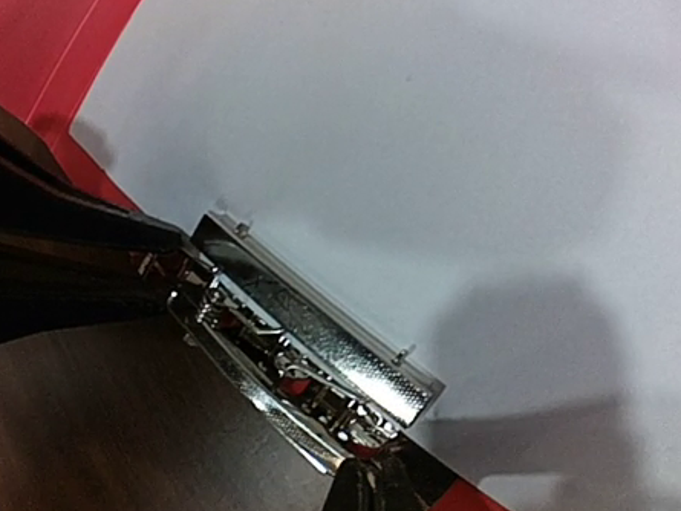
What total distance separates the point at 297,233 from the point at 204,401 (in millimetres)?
51

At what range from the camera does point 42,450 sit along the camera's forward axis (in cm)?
16.1

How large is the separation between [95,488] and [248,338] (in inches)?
3.40

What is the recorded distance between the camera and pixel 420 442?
105 millimetres

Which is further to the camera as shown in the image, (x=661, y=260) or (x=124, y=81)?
(x=124, y=81)

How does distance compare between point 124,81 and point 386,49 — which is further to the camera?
point 124,81

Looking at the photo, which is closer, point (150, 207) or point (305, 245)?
point (305, 245)

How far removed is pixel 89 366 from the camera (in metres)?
0.150

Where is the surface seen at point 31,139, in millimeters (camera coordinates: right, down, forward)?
(-117, -41, 170)

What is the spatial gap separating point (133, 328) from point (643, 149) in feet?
0.448

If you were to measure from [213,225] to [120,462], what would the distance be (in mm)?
82

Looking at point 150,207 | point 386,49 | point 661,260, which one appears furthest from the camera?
point 150,207

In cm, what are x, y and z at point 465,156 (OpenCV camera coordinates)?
(2.6, -2.0, 10.4)

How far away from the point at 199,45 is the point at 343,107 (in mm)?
52

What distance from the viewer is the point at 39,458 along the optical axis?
162 millimetres

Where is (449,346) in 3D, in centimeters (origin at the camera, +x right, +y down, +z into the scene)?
(2.2, 1.9, 10.4)

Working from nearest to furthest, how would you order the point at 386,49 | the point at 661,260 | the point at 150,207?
the point at 661,260
the point at 386,49
the point at 150,207

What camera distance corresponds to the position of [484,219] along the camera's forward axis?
0.334 ft

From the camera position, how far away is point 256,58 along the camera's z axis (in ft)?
0.418

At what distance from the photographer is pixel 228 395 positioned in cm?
12.7

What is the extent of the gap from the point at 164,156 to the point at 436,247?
3.17 inches

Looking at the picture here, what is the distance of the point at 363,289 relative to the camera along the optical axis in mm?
112

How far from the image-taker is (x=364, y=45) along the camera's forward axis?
11.5 cm
